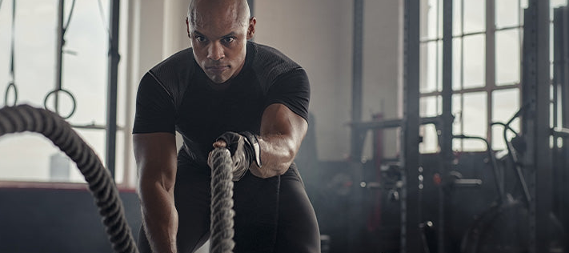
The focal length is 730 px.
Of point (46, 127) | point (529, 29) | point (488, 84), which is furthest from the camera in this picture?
point (488, 84)

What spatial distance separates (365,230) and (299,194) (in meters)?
4.67

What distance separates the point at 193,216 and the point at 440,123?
2.77 m

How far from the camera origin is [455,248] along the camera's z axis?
6080 millimetres

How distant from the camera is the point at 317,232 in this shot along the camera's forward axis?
7.08 ft

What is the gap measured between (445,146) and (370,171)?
2129 millimetres

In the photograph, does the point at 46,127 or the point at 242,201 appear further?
the point at 242,201

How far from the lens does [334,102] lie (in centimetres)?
801

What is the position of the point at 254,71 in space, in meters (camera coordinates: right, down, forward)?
(-0.09, -0.16, 2.19)

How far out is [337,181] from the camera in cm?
663

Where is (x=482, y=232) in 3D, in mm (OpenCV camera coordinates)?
(1239, 662, 4563)

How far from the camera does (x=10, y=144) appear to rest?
5.95 m

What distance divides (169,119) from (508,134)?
4946 mm

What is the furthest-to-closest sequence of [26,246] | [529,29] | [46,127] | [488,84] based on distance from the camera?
[488,84]
[26,246]
[529,29]
[46,127]

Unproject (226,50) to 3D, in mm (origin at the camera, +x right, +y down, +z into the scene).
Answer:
(-160, -210, 2022)

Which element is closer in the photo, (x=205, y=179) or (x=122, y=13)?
(x=205, y=179)

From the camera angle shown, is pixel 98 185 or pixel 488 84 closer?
pixel 98 185

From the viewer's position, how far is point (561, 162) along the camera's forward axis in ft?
16.3

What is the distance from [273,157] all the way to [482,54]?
5276mm

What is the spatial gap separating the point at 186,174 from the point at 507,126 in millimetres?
2695

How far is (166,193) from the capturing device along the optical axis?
78.9 inches

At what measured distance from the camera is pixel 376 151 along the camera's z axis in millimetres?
6519

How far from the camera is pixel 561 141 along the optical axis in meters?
5.26
